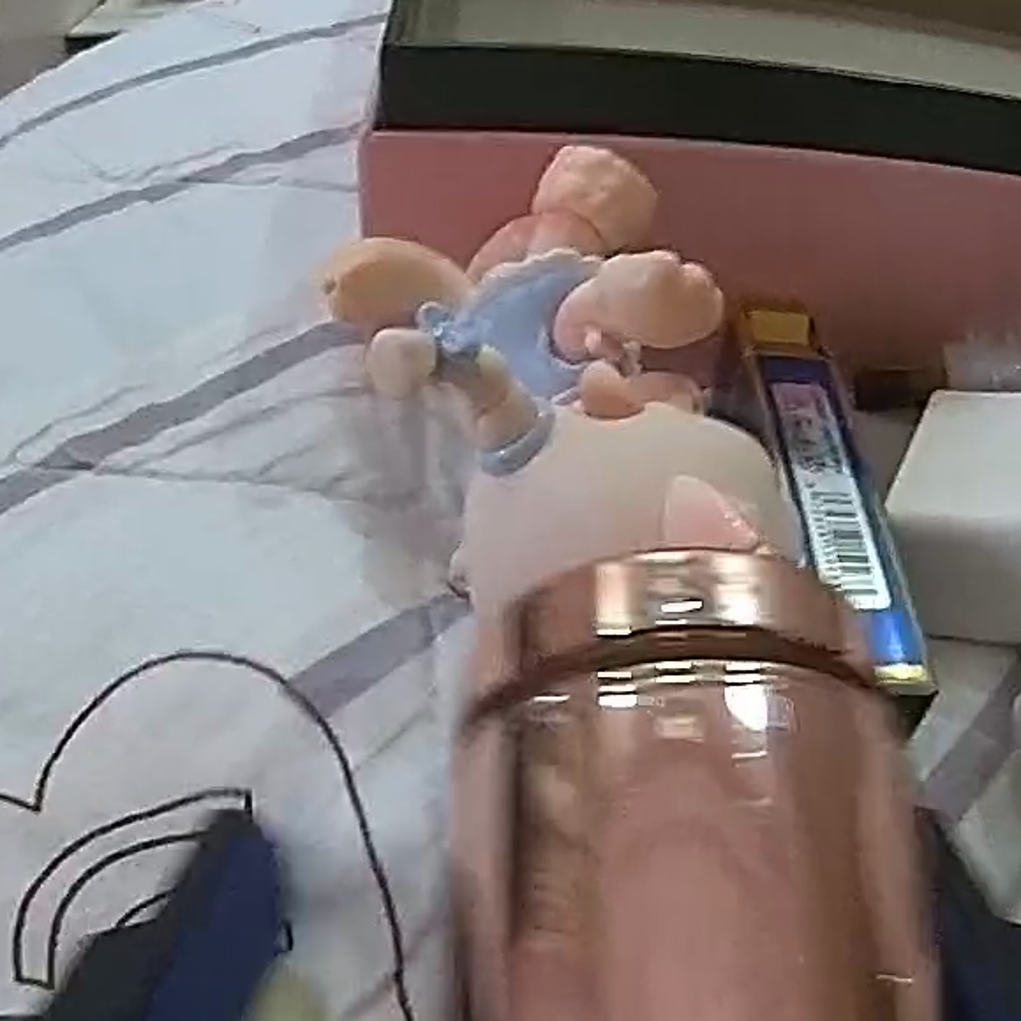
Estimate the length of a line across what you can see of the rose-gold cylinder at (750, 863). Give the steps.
True size ≈ 4.0 cm
Endpoints: (456, 882), (918, 853)
Size in the image = √((918 − 456)² + (882 − 853)²) = 463 px
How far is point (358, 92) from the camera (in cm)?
26.2
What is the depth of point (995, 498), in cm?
14.1
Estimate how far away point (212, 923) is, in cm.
9.2
